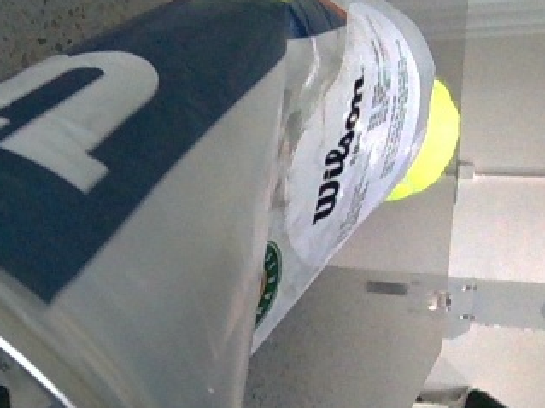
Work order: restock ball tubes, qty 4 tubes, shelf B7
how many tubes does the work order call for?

The work order calls for 4 tubes.

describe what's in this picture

A clear plastic tube with a white Wilson label and a dark blue section is seen up close at an angle, with something bright yellow-green behind it and a grey speckled surface nearby.

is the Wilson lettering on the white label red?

No, it's black.

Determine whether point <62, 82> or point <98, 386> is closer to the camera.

Point <98, 386>

